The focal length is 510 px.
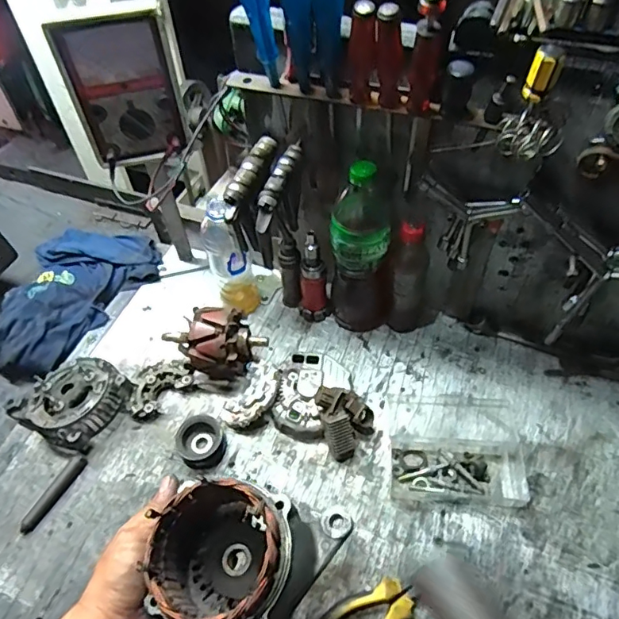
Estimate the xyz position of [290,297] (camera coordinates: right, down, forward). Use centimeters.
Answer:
(-3.0, -1.8, 78.2)

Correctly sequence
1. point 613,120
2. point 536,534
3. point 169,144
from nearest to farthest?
point 613,120, point 536,534, point 169,144

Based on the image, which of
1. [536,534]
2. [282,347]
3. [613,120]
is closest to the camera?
[613,120]

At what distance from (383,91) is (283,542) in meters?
0.42

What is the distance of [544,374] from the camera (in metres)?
0.70

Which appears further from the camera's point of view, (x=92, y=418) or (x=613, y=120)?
(x=92, y=418)

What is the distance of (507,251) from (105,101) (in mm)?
520

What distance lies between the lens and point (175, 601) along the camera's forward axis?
0.41m

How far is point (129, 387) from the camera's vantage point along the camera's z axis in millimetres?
698

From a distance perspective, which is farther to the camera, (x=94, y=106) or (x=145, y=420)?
(x=145, y=420)

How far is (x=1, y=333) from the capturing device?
0.77 metres

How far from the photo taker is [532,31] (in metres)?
0.43

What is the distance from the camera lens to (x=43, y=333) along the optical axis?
2.569ft

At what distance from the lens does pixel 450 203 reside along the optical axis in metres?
0.57

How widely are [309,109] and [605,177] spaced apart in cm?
31.6

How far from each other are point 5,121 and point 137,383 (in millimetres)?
1346

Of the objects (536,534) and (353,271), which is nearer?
(536,534)

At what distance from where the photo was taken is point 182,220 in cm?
82.5

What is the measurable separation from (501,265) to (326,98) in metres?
0.32

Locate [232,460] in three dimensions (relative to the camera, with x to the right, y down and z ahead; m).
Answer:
(-0.099, 0.194, 0.655)

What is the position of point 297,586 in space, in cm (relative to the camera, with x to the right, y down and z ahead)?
(-1.0, 23.0, 42.5)

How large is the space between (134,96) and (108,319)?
362mm

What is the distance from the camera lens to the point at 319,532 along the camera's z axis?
0.46 meters
